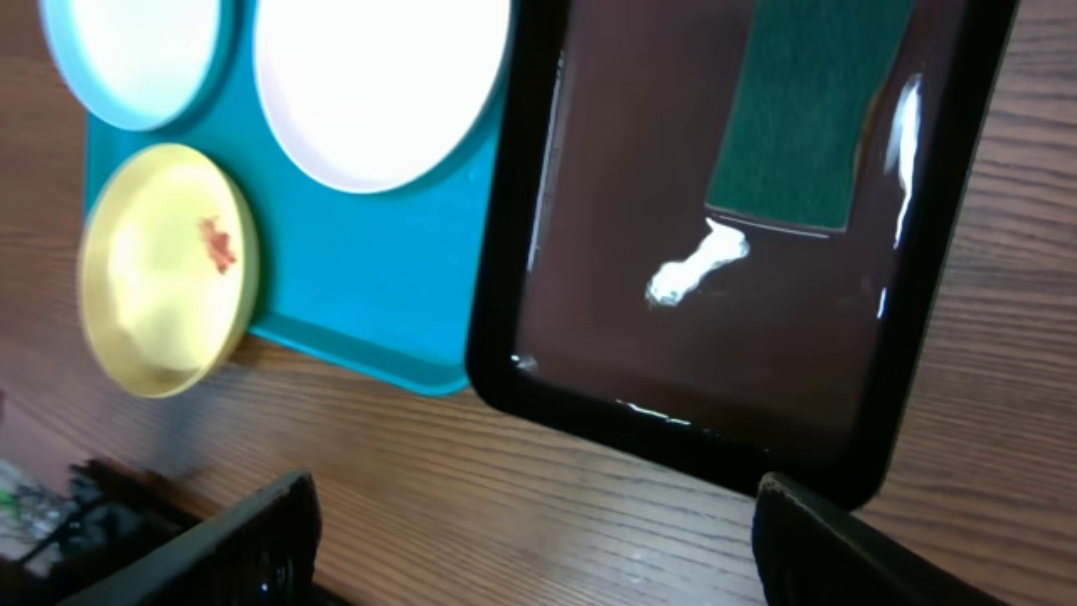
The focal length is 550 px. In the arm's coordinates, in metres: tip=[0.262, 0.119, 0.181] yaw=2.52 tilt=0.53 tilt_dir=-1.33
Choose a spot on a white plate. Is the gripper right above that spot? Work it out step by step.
White plate: at (376, 68)
Where the gripper would land: (694, 342)
Gap right in the picture ≈ -0.193 m
Gap up in the picture ≈ 0.153 m
Picture right, in the arm's axes = (cos(yaw), sin(yaw)) = (cos(2.52), sin(2.52)) = (-0.813, 0.582)
Picture up, in the arm's axes = (-sin(yaw), cos(yaw)) = (-0.582, -0.813)
Move = gap right * picture right + gap up * picture up = -0.193 * (-0.813, 0.582) + 0.153 * (-0.582, -0.813) = (0.068, -0.237) m
Goal = tip + move = (0.262, 0.119) + (0.068, -0.237) = (0.330, -0.118) m
Length of the move = sqrt(0.068^2 + (-0.237)^2) = 0.247 m
Lined up (within 0.02 m)? 0.247 >= 0.02, so no
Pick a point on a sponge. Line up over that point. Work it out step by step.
Sponge: at (825, 42)
Where the gripper would land: (694, 342)
Gap right in the picture ≈ 0.049 m
Gap up in the picture ≈ 0.125 m
Picture right, in the arm's axes = (cos(yaw), sin(yaw)) = (cos(2.52), sin(2.52)) = (-0.813, 0.582)
Picture up, in the arm's axes = (-sin(yaw), cos(yaw)) = (-0.582, -0.813)
Move = gap right * picture right + gap up * picture up = 0.049 * (-0.813, 0.582) + 0.125 * (-0.582, -0.813) = (-0.113, -0.073) m
Goal = tip + move = (0.262, 0.119) + (-0.113, -0.073) = (0.149, 0.046) m
Length of the move = sqrt((-0.113)^2 + (-0.073)^2) = 0.135 m
Lined up before the move (within 0.02 m)? 0.135 >= 0.02, so no
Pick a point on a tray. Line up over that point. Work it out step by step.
Tray: at (367, 255)
Where the gripper would land: (694, 342)
Gap right in the picture ≈ -0.205 m
Gap up in the picture ≈ 0.039 m
Picture right, in the arm's axes = (cos(yaw), sin(yaw)) = (cos(2.52), sin(2.52)) = (-0.813, 0.582)
Picture up, in the arm's axes = (-sin(yaw), cos(yaw)) = (-0.582, -0.813)
Move = gap right * picture right + gap up * picture up = -0.205 * (-0.813, 0.582) + 0.039 * (-0.582, -0.813) = (0.144, -0.151) m
Goal = tip + move = (0.262, 0.119) + (0.144, -0.151) = (0.406, -0.032) m
Length of the move = sqrt(0.144^2 + (-0.151)^2) = 0.209 m
Lined up before the move (within 0.02 m)? 0.209 >= 0.02, so no
